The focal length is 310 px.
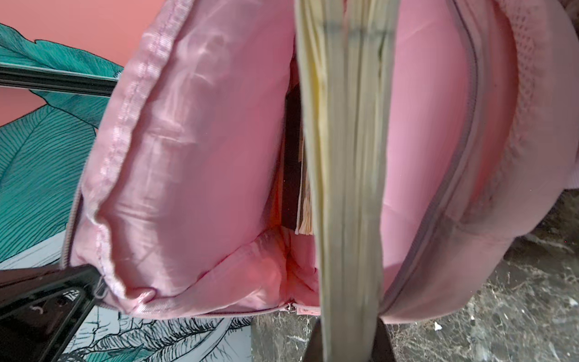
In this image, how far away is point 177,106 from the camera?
0.585ft

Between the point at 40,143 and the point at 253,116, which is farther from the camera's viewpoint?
the point at 40,143

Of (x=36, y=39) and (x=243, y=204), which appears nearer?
(x=243, y=204)

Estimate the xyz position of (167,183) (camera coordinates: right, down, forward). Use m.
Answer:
(-0.064, 0.001, 0.185)

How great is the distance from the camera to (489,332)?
201 millimetres

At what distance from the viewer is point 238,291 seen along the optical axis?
214 mm

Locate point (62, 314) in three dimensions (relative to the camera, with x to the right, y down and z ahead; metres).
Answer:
(-0.130, 0.072, 0.215)

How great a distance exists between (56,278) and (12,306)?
2.1 cm

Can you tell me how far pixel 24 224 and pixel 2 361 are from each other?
0.662m

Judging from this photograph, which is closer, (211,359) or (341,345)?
(341,345)

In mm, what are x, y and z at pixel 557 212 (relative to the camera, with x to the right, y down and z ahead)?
(155, 18, 156)

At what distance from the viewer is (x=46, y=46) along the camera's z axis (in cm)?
70.8

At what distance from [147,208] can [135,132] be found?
39mm

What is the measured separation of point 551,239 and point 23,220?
35.72 inches

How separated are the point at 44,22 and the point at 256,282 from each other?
687 mm

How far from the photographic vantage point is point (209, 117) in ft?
0.609

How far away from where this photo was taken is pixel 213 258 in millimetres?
213

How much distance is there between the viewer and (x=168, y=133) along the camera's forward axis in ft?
0.590

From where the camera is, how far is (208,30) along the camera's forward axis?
179 mm

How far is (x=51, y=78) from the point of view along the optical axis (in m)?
0.791

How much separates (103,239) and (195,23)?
0.121 m

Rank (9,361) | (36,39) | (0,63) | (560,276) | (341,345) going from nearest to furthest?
(341,345) < (560,276) < (9,361) < (36,39) < (0,63)

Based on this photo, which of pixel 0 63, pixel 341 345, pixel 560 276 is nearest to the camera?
pixel 341 345
